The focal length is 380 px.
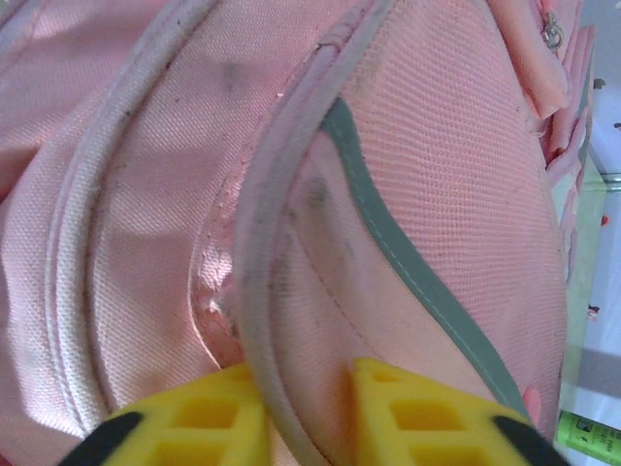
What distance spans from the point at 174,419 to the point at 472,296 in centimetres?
11.2

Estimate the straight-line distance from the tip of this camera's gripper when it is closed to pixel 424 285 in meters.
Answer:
0.039

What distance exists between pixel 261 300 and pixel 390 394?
3.0 cm

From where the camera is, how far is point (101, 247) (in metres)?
0.087

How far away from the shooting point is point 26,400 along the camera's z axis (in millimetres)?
92

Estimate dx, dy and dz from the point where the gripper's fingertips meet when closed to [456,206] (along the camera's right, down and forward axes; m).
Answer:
(0.049, -0.039, 0.036)

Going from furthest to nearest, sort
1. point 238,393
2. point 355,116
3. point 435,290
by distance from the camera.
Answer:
point 435,290 > point 355,116 > point 238,393

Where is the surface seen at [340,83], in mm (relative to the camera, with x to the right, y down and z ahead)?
(7, -35, 88)

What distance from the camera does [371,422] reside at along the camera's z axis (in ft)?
0.210

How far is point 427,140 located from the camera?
11.8 cm

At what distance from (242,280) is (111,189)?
41 mm

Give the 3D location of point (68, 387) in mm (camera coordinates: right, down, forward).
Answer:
(-57, 36, 88)

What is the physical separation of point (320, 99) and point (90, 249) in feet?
0.204

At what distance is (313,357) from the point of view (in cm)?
8.1

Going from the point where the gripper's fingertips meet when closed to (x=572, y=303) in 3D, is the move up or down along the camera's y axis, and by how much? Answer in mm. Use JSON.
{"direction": "down", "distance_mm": 81}

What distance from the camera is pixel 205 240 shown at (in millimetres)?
90

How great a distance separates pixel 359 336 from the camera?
0.311 ft

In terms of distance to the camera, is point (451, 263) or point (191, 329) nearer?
point (191, 329)

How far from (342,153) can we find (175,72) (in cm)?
4.6

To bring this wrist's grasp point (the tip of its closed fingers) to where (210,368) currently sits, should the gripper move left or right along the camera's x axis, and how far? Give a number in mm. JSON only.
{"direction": "left", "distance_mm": 26}

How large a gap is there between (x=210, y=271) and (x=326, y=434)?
1.71 inches

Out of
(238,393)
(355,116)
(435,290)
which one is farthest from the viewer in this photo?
(435,290)

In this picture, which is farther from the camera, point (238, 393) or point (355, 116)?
point (355, 116)

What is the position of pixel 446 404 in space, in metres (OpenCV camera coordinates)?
(0.025, 0.031, 0.069)

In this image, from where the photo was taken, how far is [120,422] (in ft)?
0.203

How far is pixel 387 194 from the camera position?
10.6cm

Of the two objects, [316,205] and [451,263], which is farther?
[451,263]
